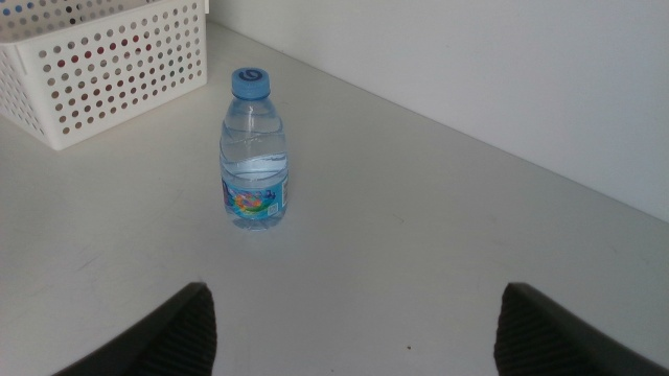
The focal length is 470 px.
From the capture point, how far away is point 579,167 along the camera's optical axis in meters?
0.589

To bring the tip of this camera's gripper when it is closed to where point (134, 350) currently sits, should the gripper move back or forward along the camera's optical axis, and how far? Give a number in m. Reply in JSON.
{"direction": "back", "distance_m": 0.036}

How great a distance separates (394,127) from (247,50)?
1.031 feet

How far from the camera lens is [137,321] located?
403 mm

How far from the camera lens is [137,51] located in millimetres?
583

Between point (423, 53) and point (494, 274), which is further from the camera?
point (423, 53)

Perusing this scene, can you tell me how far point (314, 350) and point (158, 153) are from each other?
0.324m

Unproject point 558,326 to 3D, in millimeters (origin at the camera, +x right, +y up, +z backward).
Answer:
(43, -27, -91)

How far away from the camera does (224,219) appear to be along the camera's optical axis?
0.503 meters

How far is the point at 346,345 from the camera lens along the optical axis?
0.401 meters

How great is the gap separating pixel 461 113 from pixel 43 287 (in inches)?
20.85

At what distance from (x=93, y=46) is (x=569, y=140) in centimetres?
56.5

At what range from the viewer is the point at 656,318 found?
0.442 metres

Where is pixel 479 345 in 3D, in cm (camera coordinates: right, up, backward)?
(12.5, -13.6, -40.9)

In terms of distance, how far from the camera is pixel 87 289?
1.390 feet

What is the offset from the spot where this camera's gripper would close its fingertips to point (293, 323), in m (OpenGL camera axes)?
(-0.042, -0.087, -0.295)

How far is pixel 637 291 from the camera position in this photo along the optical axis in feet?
1.525

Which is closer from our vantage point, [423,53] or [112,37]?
[112,37]

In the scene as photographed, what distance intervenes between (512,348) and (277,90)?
649 mm

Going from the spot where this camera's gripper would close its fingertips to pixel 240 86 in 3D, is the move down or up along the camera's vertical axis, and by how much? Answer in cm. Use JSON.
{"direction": "up", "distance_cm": 11.7}

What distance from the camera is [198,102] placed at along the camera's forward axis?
0.672m

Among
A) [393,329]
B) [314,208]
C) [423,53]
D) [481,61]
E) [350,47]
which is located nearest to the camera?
[393,329]

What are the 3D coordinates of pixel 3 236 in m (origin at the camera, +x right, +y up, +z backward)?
(-0.322, -0.048, -0.461)

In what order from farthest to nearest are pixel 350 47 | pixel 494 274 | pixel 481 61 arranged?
pixel 350 47 > pixel 481 61 > pixel 494 274

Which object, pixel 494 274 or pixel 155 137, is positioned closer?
pixel 494 274

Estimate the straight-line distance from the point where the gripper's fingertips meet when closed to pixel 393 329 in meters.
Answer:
0.314
